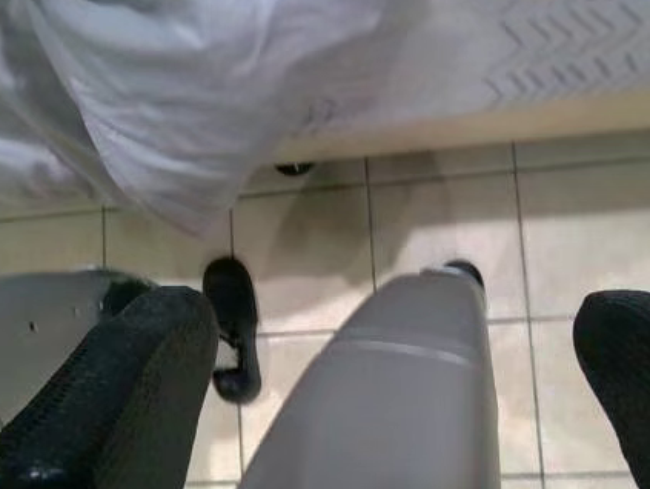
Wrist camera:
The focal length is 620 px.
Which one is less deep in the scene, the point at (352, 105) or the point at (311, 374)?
point at (311, 374)
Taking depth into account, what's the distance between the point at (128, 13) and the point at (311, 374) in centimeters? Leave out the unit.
22.9
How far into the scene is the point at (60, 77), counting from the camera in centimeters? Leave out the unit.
38.4
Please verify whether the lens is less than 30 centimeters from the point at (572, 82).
No
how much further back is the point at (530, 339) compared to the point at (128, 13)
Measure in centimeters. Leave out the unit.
35.5
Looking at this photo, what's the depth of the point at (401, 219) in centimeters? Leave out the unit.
72.8
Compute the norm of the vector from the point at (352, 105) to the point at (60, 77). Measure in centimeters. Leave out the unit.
20.1
